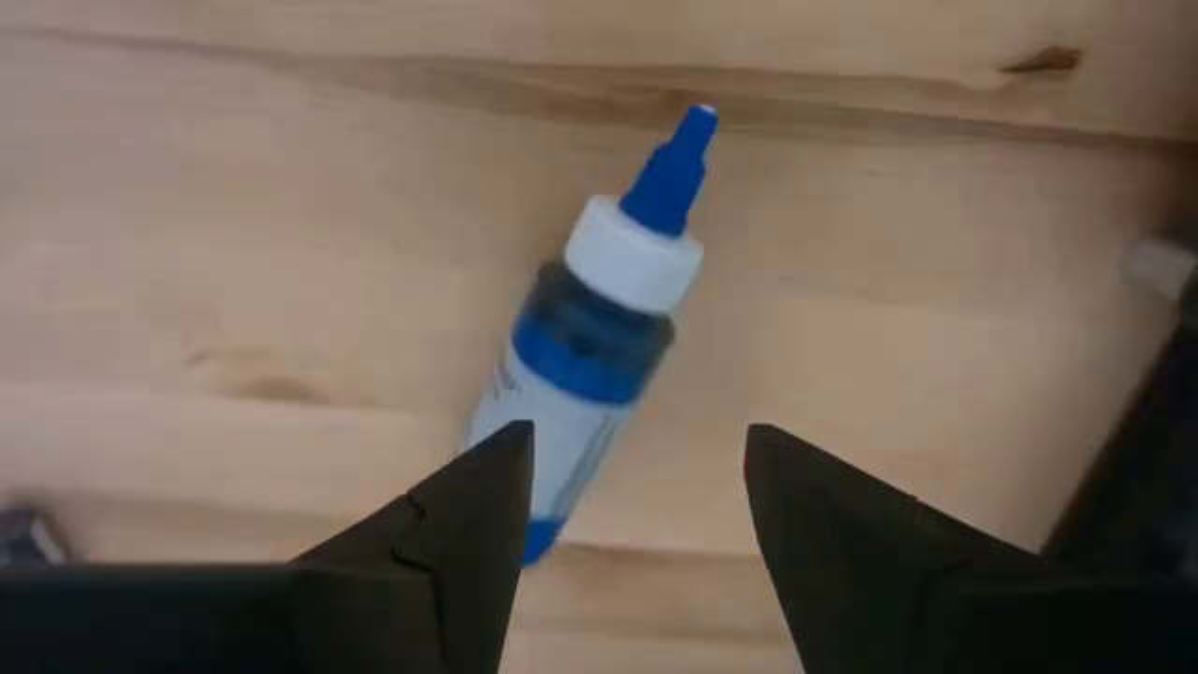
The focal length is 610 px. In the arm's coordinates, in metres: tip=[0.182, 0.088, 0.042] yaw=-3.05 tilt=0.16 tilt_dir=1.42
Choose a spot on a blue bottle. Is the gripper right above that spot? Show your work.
Blue bottle: pixel (598, 347)
Going straight down, the gripper lands at: (647, 362)
Offset right in the image ≈ -0.011 m
Offset up in the image ≈ 0.005 m
Image right, in the arm's axes = (cos(yaw), sin(yaw)) = (cos(-3.05), sin(-3.05)) = (-0.996, -0.091)
Image up, in the arm's axes = (-sin(yaw), cos(yaw)) = (0.091, -0.996)
Move = offset right · image right + offset up · image up = -0.011 · (-0.996, -0.091) + 0.005 · (0.091, -0.996) = (0.011, -0.004) m
New position = tip + move = (0.182, 0.088) + (0.011, -0.004) = (0.193, 0.084) m
Length of the move = √(0.011² + (-0.004)²) = 0.012 m
Lined up (within 0.02 m)? 0.012 < 0.02, so yes
